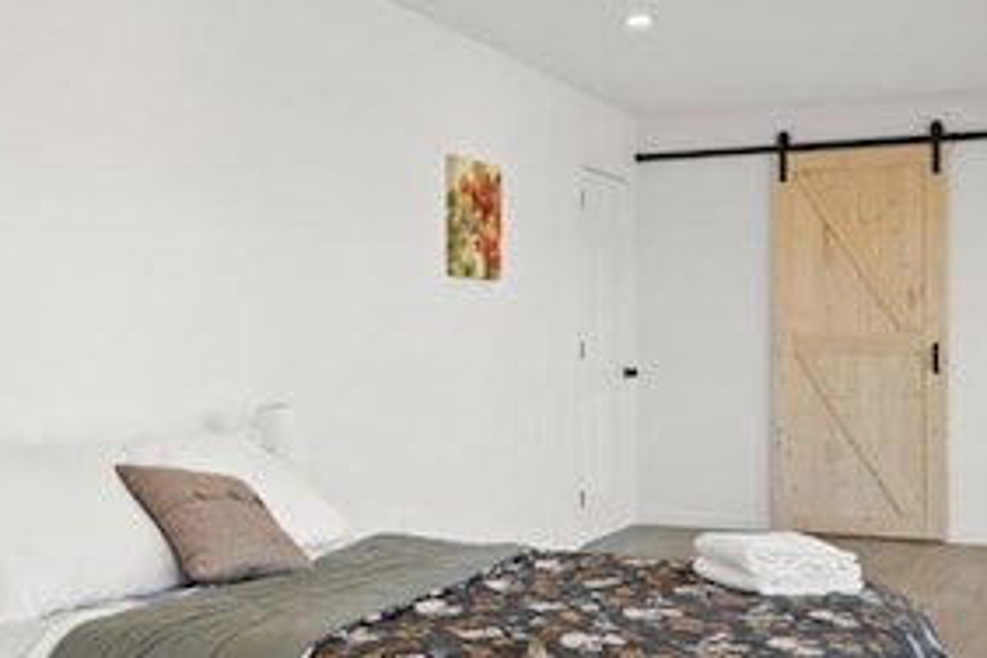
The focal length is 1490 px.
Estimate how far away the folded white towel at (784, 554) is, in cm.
340.4
